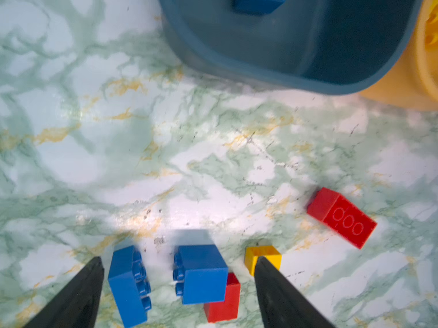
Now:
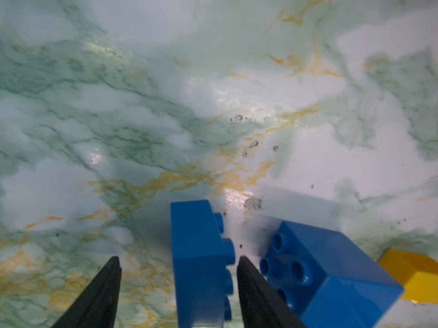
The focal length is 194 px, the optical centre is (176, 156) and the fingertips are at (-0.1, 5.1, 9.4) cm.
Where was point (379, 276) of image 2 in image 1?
[217, 263]
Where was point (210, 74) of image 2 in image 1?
[117, 187]
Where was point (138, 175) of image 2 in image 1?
[93, 241]
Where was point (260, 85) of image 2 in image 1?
[142, 186]
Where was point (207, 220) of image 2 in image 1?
[129, 257]
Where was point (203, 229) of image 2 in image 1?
[127, 262]
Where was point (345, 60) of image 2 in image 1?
[177, 167]
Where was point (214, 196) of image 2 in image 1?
[136, 242]
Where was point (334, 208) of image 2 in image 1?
[204, 232]
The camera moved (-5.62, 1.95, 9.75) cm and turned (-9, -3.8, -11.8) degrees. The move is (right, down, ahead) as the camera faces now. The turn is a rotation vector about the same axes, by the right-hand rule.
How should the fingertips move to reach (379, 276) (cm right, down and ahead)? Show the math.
Match in image 1: (217, 263)
Lens distortion: small
With the camera's turn undone = (217, 263) rotated by (9, 3.8, 11.8) degrees = (209, 234)
Shift in x = 209 - 379 = -170 px
Pixels from centre = 209 - 176 = 33 px
Depth = (focal length * move right - pixels from centre * move ahead) / shift = (194 * (-5.62) - 33 * 9.75) / (-170) = (-1090.28 - 321.75) / (-170) = -1412.03 / (-170) = 8.3 cm
Right of the camera: about 8.7 cm
Down from the camera: about 4.9 cm
From the fingertips = (right, down, depth) - fingertips = (8.7, 4.9, 8.3) - (-0.1, 5.1, 9.4) = (8.8, -0.2, -1.1) cm
Between the fingers? no
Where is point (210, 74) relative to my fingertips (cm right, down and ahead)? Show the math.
Match in image 1: (117, 187)
Lens distortion: small
With the camera's turn undone = (117, 187) rotated by (9, 3.8, 11.8) degrees = (129, 145)
Shift in x = 129 - 210 = -81 px
Pixels from centre = 129 - 176 = -47 px
Depth = (focal length * move right - pixels from centre * move ahead) / shift = (194 * (-5.62) - (-47) * 9.75) / (-81) = (-1090.28 - (-458.25)) / (-81) = -632.03 / (-81) = 7.8 cm
Right of the camera: about 1.3 cm
Down from the camera: about -3.1 cm
From the fingertips = (right, down, depth) - fingertips = (1.3, -3.1, 7.8) - (-0.1, 5.1, 9.4) = (1.4, -8.2, -1.6) cm
Between the fingers? no
